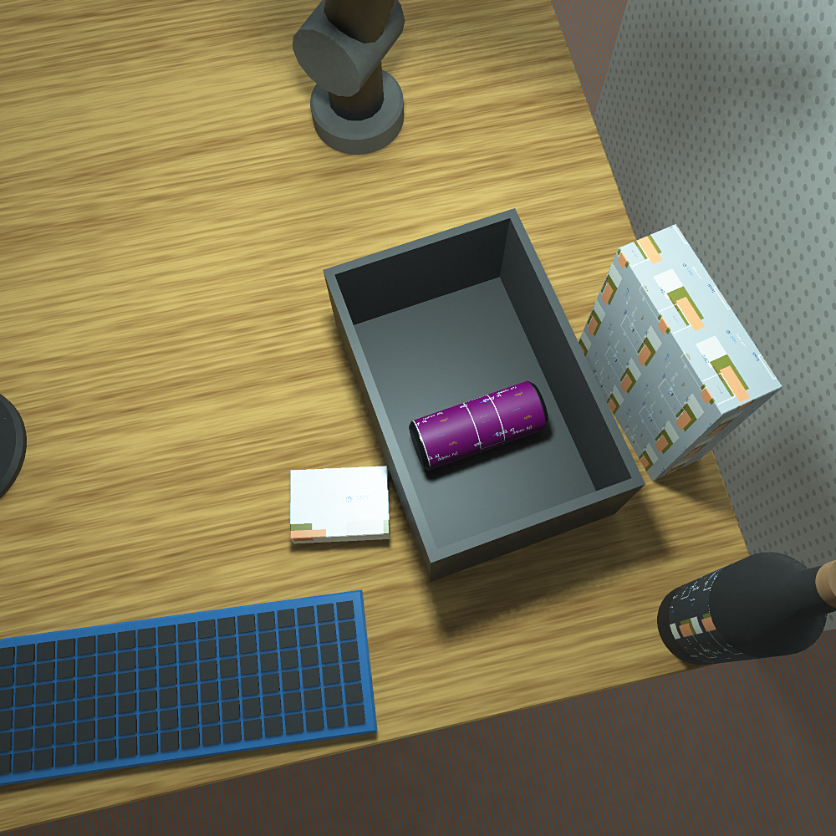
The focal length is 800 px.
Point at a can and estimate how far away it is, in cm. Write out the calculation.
Pixel: (478, 425)
Opposite edges: (415, 447), (544, 402)
Size in the image = sqrt((544 - 415)^2 + (447 - 402)^2) = 137 px
Actual size ≈ 13.5 cm
Depth = focal length * actual size / size in the image = 800 * 13.5 / 137 = 78.8 cm
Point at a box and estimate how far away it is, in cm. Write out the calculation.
Pixel: (339, 504)
Opposite edges: (290, 507), (389, 502)
Size in the image = sqrt((389 - 290)^2 + (507 - 502)^2) = 99 px
Actual size ≈ 9.7 cm
Depth = focal length * actual size / size in the image = 800 * 9.7 / 99 = 78.4 cm
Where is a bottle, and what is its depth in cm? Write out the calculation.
Pixel: (748, 610)
Opposite edges: (742, 559), (754, 658)
Size in the image = sqrt((754 - 742)^2 + (658 - 559)^2) = 100 px
Actual size ≈ 7.7 cm
Depth = focal length * actual size / size in the image = 800 * 7.7 / 100 = 61.6 cm
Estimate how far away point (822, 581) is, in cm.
50.0
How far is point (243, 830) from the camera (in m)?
1.534
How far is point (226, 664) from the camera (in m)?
0.751
